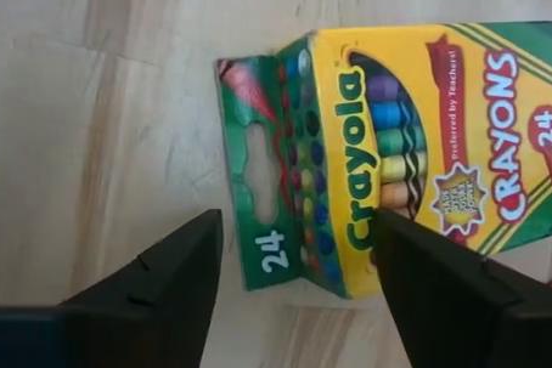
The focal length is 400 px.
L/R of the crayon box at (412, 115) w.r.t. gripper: Right
